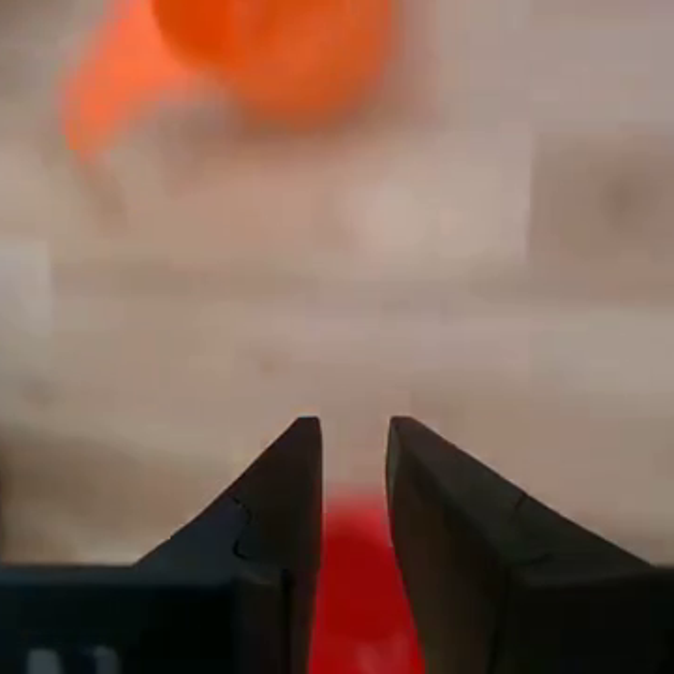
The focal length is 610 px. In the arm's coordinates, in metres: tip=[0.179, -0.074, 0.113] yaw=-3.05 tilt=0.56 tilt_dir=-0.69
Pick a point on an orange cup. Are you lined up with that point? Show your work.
Orange cup: at (293, 53)
Going straight down, the gripper lands at: (469, 400)
Error right in the image ≈ -0.067 m
Error up in the image ≈ 0.140 m
Image right, in the arm's axes = (cos(yaw), sin(yaw)) = (cos(-3.05), sin(-3.05)) = (-0.996, -0.091)
Image up, in the arm's axes = (-sin(yaw), cos(yaw)) = (0.091, -0.996)
Move = error right × image right + error up × image up = -0.067 × (-0.996, -0.091) + 0.140 × (0.091, -0.996) = (0.079, -0.133) m
Goal = tip + move = (0.179, -0.074) + (0.079, -0.133) = (0.258, -0.207) m
Length of the move = √(0.079² + (-0.133)²) = 0.155 m
Lined up (within 0.02 m)? 0.155 ≥ 0.02, so no
